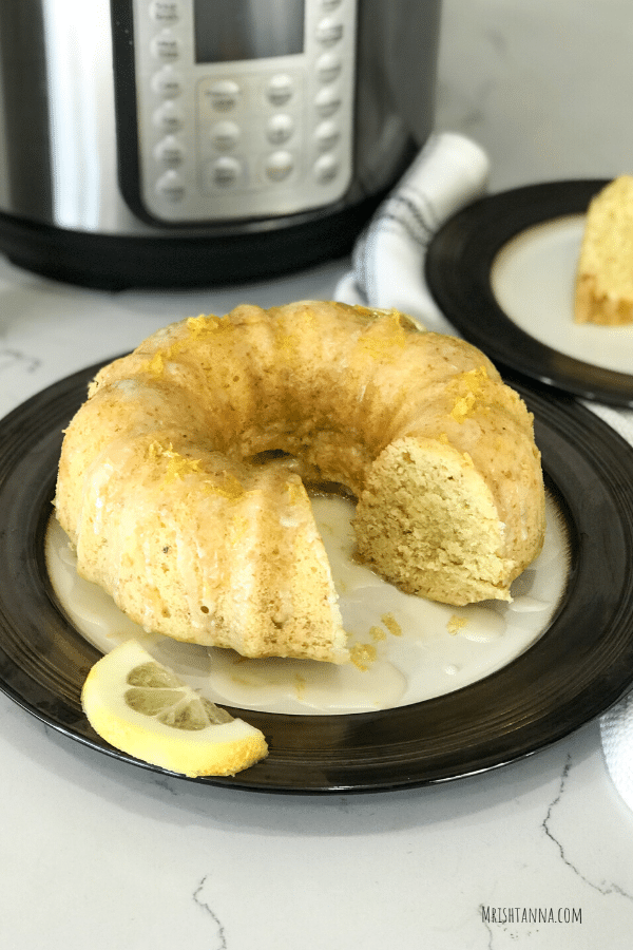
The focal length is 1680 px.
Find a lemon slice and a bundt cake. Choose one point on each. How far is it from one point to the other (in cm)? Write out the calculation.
Lemon slice: pixel (164, 718), depth: about 54.1 cm
Bundt cake: pixel (249, 508), depth: about 57.4 cm
Offset across the image: about 7.2 cm
Depth offset = 57.4 - 54.1 = 3.3 cm
Distance = sqrt(offset across the image^2 + depth offset^2) = sqrt(7.2^2 + 3.3^2) = 7.9 cm
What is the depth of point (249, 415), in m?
0.66
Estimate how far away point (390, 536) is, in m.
0.63
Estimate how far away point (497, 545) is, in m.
0.60
